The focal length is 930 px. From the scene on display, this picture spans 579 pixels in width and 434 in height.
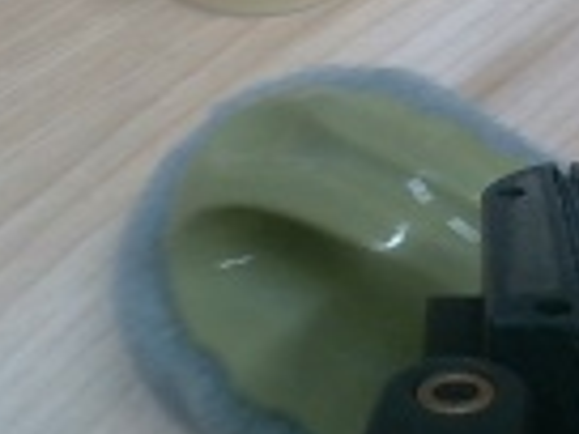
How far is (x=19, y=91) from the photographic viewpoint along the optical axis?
219 millimetres

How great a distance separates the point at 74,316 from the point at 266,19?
0.079 m

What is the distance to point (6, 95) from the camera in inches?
8.59

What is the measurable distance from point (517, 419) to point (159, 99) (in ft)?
0.516

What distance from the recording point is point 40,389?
188mm

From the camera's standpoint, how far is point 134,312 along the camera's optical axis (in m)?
0.172

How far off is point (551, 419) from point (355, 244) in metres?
0.057

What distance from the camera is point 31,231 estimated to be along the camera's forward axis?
0.667 ft

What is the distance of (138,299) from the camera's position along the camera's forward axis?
173 mm

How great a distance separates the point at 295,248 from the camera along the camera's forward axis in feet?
0.504

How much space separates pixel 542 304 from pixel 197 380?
9.1 centimetres

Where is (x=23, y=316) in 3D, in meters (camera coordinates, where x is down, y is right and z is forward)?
(0.020, -0.051, 0.195)

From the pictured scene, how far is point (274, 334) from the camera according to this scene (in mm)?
157

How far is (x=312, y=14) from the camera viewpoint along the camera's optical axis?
0.718 feet

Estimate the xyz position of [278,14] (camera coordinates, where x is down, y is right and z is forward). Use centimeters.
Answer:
(-4.7, -0.1, 22.0)

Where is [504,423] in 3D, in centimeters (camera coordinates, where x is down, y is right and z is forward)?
(1.6, 1.6, 6.8)
